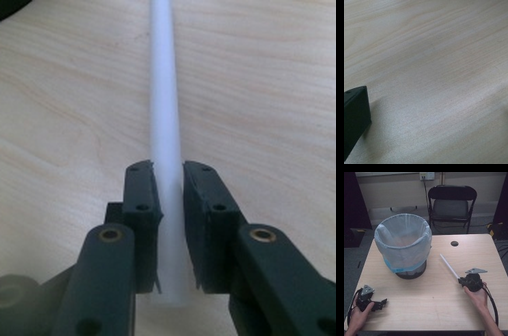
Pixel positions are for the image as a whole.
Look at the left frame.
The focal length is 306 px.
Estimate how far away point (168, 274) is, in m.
0.090
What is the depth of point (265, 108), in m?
0.156
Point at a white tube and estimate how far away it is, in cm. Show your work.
Pixel: (165, 119)
Edge pixels: (151, 153), (180, 151)
Apparent size = √((180 − 151)² + (153 − 151)²) = 29 px
Actual size ≈ 1.2 cm
Distance = focal length × actual size / apparent size = 306 × 1.2 / 29 = 12.7 cm
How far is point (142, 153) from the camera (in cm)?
15.0
